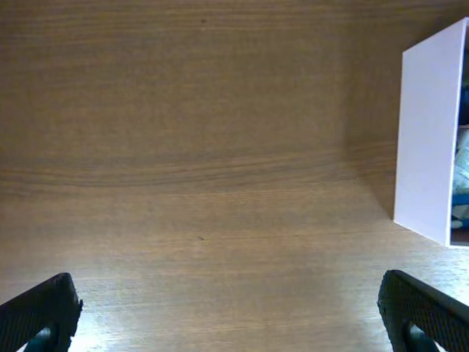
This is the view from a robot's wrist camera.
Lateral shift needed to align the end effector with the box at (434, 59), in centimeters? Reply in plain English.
The lateral shift required before the jaws line up with the box at (434, 59) is 18.5 centimeters right.

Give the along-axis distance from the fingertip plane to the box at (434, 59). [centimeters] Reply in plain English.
The gripper's remaining advance to be level with the box at (434, 59) is 23.7 centimeters.

